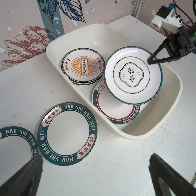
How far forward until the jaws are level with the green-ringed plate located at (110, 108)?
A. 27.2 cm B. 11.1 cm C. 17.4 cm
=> A
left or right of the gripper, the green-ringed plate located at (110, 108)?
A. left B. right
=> B
